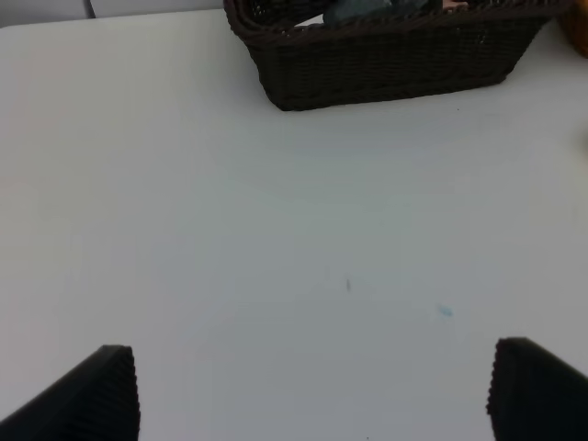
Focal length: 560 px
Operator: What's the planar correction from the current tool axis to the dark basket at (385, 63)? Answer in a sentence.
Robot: The offset is 69 millimetres to the right and 17 millimetres up.
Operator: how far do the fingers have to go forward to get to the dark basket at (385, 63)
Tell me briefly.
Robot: Close to 368 millimetres.
